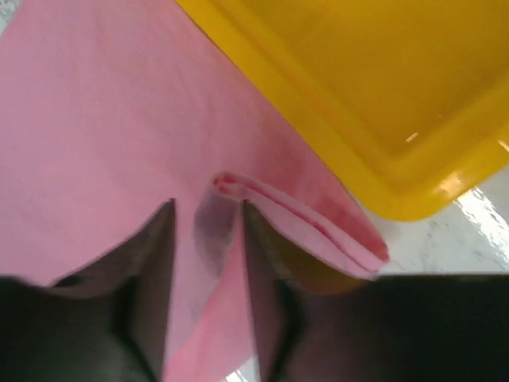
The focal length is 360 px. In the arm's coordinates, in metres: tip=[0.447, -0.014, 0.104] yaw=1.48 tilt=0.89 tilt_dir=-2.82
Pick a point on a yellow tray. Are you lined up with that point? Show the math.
Yellow tray: at (375, 39)
Spot straight below the gripper: (268, 185)
Error right in the picture ≈ 0.058 m
Error up in the picture ≈ 0.082 m
Picture right, in the arm's axes = (cos(yaw), sin(yaw)) = (cos(1.48), sin(1.48)) = (0.091, 0.996)
Picture up, in the arm's axes = (-sin(yaw), cos(yaw)) = (-0.996, 0.091)
Move = error right × picture right + error up × picture up = 0.058 × (0.091, 0.996) + 0.082 × (-0.996, 0.091) = (-0.076, 0.065) m
New position = tip + move = (0.447, -0.014) + (-0.076, 0.065) = (0.371, 0.051) m
Distance to move = √((-0.076)² + 0.065²) = 0.100 m
Lined up (within 0.02 m)? 0.100 ≥ 0.02, so no
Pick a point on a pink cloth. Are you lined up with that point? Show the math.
Pink cloth: at (107, 110)
Spot straight below the gripper: (268, 185)
Error right in the picture ≈ -0.130 m
Error up in the picture ≈ 0.048 m
Picture right, in the arm's axes = (cos(yaw), sin(yaw)) = (cos(1.48), sin(1.48)) = (0.091, 0.996)
Picture up, in the arm's axes = (-sin(yaw), cos(yaw)) = (-0.996, 0.091)
Move = error right × picture right + error up × picture up = -0.130 × (0.091, 0.996) + 0.048 × (-0.996, 0.091) = (-0.060, -0.125) m
New position = tip + move = (0.447, -0.014) + (-0.060, -0.125) = (0.387, -0.139) m
Distance to move = √((-0.060)² + (-0.125)²) = 0.139 m
Lined up (within 0.02 m)? 0.139 ≥ 0.02, so no
